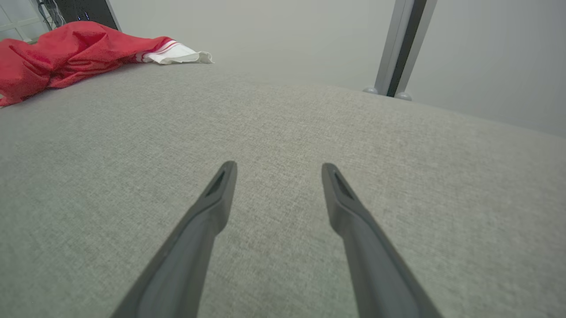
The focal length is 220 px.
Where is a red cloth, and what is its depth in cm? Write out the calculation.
Position in the image: (83, 50)
Edge pixels: (69, 23), (87, 77)
Size in the image = √((87 - 69)² + (77 - 23)²) = 57 px
Real size ≈ 8.0 cm
Distance from the camera = focal length × real size / size in the image = 220 × 8.0 / 57 = 30.9 cm
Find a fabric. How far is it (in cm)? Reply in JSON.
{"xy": [116, 142], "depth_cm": 19.4}
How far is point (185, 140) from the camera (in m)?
0.192
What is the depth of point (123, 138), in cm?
19.9
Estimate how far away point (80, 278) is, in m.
0.110
